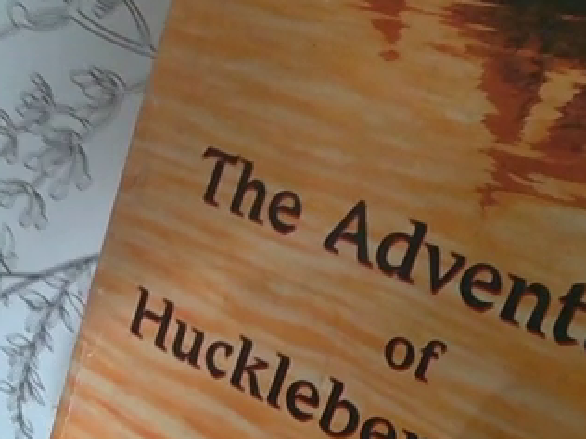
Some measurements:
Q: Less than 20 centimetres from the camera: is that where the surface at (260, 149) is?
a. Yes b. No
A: a
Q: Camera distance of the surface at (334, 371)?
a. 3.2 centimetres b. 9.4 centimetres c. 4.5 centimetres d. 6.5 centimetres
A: b
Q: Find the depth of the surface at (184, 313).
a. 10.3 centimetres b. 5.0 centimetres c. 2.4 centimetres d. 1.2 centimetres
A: a
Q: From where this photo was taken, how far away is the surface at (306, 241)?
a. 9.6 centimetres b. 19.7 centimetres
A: a
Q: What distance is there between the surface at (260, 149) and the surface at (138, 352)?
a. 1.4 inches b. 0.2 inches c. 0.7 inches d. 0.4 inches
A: a
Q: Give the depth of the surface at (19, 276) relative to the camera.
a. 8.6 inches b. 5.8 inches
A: b
